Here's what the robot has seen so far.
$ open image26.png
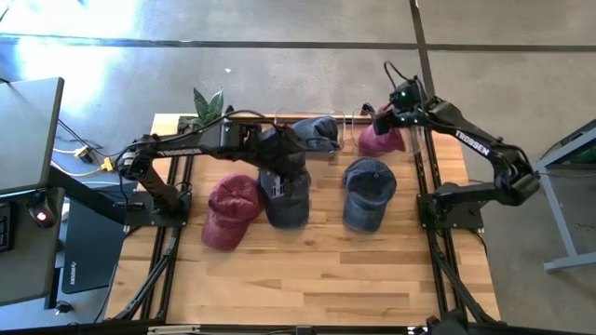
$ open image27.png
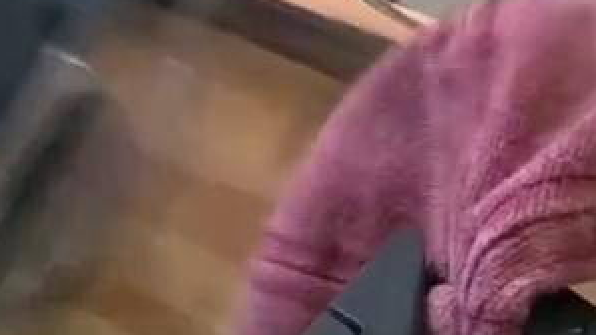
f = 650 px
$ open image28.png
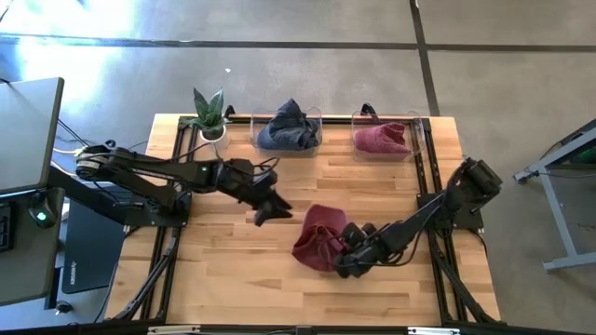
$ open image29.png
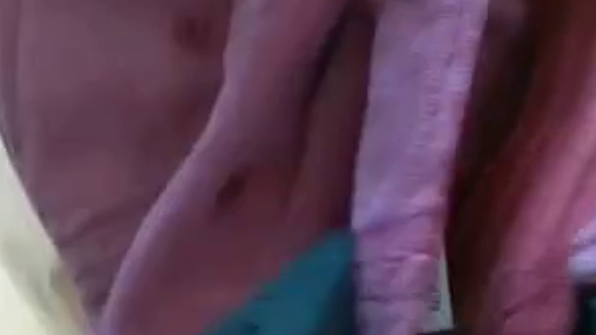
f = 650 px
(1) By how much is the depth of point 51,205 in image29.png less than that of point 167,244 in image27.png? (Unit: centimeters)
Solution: 13.2 cm
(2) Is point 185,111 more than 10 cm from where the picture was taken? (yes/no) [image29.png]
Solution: yes
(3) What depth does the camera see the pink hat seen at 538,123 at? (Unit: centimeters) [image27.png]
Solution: 9.4 cm
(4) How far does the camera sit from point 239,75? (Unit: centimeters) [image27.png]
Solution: 31.2 cm
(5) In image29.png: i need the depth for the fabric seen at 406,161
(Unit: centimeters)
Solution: 8.9 cm
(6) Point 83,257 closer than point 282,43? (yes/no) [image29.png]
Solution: no
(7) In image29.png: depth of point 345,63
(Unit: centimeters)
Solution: 12.1 cm
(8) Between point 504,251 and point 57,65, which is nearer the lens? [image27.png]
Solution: point 504,251
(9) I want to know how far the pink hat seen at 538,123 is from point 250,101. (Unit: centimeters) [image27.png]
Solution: 22.2 cm
